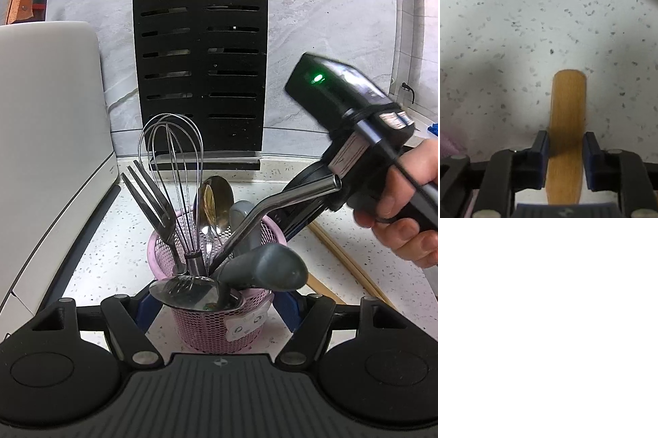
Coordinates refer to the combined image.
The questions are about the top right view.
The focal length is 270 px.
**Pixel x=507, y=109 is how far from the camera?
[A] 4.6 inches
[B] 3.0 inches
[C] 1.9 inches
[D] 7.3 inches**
[D]

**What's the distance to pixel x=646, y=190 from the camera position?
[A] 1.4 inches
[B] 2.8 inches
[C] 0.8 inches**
[B]

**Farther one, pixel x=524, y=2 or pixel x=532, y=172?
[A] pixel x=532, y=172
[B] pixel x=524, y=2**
[B]

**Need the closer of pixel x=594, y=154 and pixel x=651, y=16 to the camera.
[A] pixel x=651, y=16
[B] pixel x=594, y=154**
[B]

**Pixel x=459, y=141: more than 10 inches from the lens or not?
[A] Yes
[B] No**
[B]

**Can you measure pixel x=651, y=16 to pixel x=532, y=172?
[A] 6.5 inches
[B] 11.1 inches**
[A]

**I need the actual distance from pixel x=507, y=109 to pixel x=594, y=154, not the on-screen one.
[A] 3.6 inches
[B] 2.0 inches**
[A]

